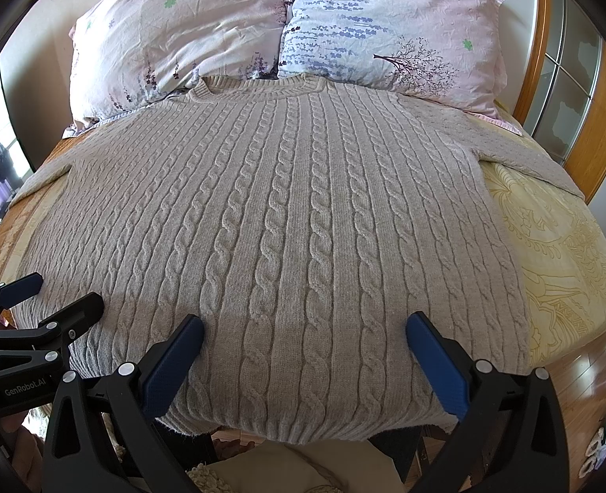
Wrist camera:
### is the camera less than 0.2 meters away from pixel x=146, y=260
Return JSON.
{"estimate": true}

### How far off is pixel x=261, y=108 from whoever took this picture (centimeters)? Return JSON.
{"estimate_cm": 26.1}

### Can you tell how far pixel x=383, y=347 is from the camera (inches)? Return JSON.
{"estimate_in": 3.8}

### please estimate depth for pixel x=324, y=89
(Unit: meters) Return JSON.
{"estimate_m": 0.297}

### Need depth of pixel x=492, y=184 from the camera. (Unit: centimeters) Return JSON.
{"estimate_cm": 18.4}

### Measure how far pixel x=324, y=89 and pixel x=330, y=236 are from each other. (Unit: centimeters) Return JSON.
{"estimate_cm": 27.4}

